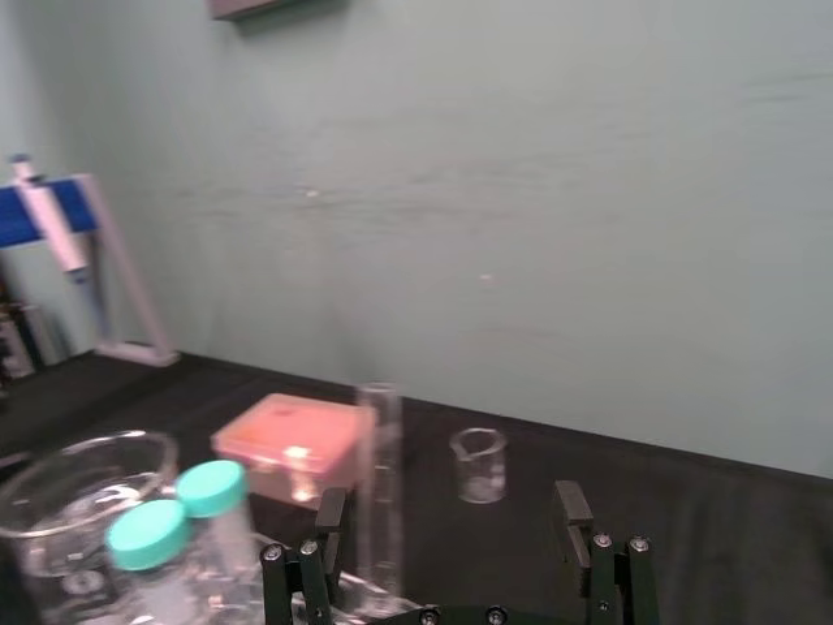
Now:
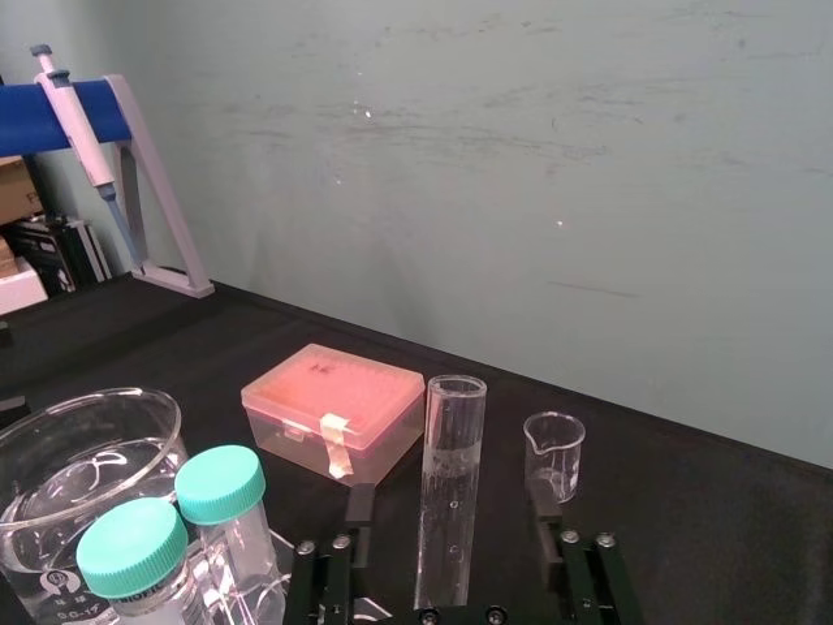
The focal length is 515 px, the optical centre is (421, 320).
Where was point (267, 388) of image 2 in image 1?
[235, 431]
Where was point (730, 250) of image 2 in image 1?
[625, 289]
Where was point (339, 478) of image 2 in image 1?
[303, 502]
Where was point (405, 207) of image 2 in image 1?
[351, 272]
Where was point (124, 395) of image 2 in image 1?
[128, 436]
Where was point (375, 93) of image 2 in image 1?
[317, 175]
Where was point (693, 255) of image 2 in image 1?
[596, 295]
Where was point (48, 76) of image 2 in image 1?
[24, 179]
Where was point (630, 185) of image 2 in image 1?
[538, 241]
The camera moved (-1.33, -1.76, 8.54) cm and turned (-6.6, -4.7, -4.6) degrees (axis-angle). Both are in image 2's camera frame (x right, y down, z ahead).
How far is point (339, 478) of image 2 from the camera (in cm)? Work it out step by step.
In image 1: (303, 502)
Lens distortion: small
With the camera's turn undone = (303, 502) rotated by (6.6, 4.7, 4.6) degrees = (339, 428)
Shift in y = 428 - 478 = -50 px
Pixels from centre = 428 - 320 = 108 px
Depth = (focal length * move down - pixels from centre * move ahead) / shift = (515 * (-1.76) - 108 * 8.54) / (-50) = (-906.4 - 922.32) / (-50) = -1828.72 / (-50) = 36.6 cm
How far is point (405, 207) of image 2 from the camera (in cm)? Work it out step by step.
In image 1: (351, 272)
Lens distortion: small
With the camera's turn undone = (351, 272) rotated by (6.6, 4.7, 4.6) degrees = (399, 208)
Shift in x = 399 - 405 = -6 px, too small to triangulate
Estimated depth ~ 83.8 cm
